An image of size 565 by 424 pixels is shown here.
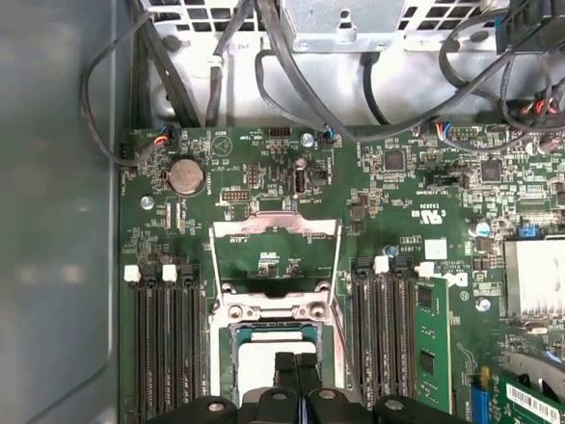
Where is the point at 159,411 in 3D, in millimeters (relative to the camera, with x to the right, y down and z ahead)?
(-69, 113, 210)

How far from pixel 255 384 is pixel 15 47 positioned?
0.188 metres

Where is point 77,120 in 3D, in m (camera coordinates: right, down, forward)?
(-0.098, -0.043, 0.180)

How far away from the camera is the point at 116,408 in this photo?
0.210m

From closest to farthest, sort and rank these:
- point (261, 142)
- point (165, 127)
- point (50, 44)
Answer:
1. point (50, 44)
2. point (165, 127)
3. point (261, 142)

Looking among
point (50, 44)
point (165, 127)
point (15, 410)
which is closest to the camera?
point (15, 410)

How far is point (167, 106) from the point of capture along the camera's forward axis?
0.795ft

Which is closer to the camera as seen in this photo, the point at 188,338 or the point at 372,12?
the point at 372,12

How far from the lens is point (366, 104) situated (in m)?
0.244

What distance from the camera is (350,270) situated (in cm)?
22.2

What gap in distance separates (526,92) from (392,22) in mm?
146

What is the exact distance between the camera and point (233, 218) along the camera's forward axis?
8.79 inches

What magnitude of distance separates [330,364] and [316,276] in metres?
0.051

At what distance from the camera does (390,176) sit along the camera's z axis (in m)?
0.229

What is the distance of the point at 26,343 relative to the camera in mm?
137

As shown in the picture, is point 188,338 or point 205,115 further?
point 205,115

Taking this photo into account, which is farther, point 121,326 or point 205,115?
point 205,115

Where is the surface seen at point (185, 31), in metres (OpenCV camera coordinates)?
(-0.060, -0.112, 0.236)

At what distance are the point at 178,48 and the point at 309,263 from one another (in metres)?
0.161

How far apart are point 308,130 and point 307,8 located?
0.086 m

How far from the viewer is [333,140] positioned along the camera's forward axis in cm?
22.8

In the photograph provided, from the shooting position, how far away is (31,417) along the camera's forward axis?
0.455 feet
